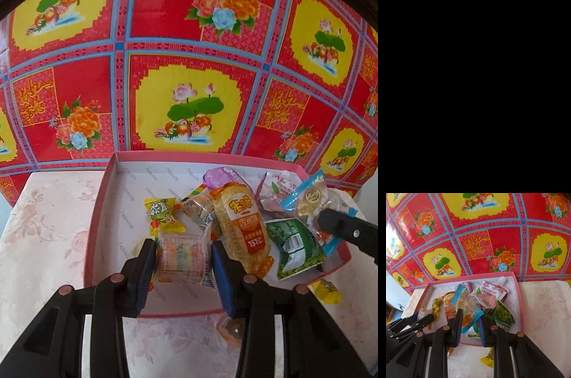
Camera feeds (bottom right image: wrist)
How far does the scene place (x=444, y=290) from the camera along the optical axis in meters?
0.276

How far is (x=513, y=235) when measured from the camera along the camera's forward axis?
0.144 metres

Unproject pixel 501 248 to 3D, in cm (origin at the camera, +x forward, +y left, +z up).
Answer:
(17.2, -5.1, 8.1)

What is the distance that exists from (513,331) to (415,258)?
32.7cm

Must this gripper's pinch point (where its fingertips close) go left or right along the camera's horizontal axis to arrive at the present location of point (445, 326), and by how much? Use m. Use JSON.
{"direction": "left", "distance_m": 0.022}

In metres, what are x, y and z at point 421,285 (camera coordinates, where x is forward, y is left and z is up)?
(0.315, 0.240, 0.003)

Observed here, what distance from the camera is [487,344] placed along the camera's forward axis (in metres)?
0.062

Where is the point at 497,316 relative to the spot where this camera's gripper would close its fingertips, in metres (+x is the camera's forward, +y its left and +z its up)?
(0.019, -0.045, -0.014)

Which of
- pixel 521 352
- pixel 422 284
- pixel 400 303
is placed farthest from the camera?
pixel 400 303

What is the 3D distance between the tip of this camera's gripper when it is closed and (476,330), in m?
0.041

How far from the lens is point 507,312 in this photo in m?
0.151

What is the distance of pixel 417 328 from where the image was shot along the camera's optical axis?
112mm

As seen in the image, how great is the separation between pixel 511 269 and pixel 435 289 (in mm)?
264

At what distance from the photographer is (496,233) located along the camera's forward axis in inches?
5.86

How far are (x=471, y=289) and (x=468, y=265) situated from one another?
65mm

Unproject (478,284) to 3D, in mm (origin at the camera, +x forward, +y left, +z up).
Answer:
(254, 1, 4)

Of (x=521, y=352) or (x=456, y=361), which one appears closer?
(x=521, y=352)

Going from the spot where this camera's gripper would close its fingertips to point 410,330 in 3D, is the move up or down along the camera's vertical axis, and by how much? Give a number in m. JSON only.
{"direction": "down", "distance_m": 0.035}

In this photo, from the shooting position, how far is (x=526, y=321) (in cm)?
15.3

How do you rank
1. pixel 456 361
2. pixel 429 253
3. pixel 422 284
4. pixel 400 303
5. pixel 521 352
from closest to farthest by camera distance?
pixel 521 352, pixel 456 361, pixel 429 253, pixel 422 284, pixel 400 303

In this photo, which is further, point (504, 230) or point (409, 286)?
point (409, 286)

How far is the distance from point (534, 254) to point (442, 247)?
21.9 cm

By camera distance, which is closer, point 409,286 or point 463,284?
point 463,284

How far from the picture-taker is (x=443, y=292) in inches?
10.66

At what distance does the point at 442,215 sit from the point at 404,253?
186mm

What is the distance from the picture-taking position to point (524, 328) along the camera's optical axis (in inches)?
5.66

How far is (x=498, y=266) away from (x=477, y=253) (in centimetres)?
6.2
